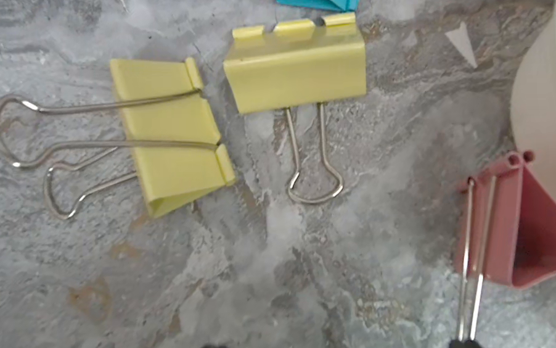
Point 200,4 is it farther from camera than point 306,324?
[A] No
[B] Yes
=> B
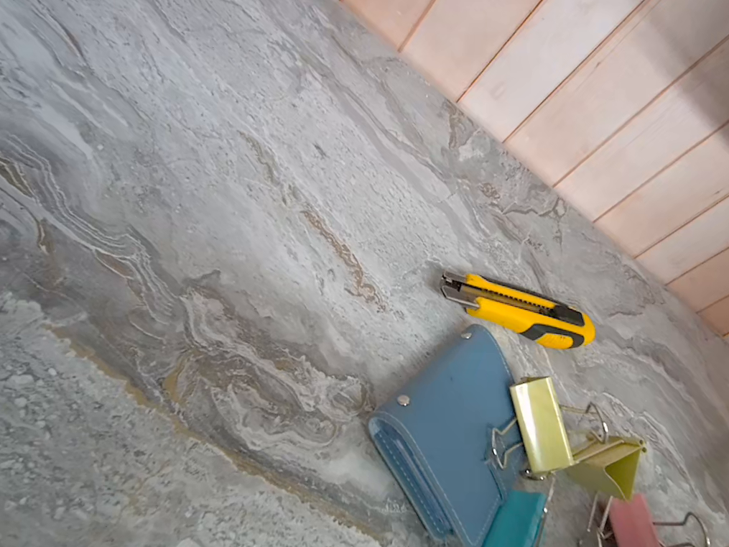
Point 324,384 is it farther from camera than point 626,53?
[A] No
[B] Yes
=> A
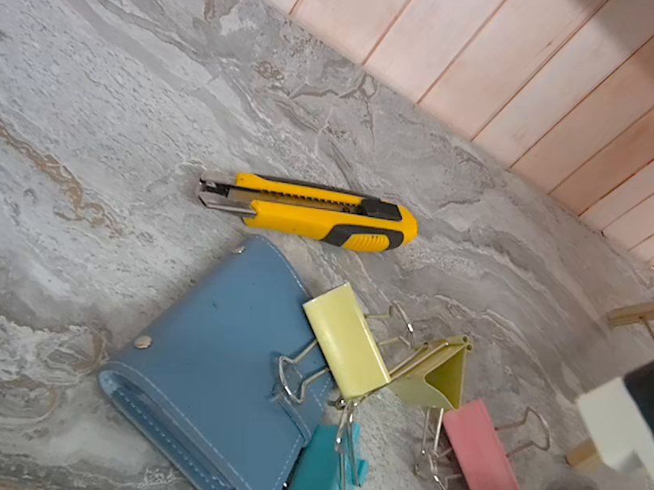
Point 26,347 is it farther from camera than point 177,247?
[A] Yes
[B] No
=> B
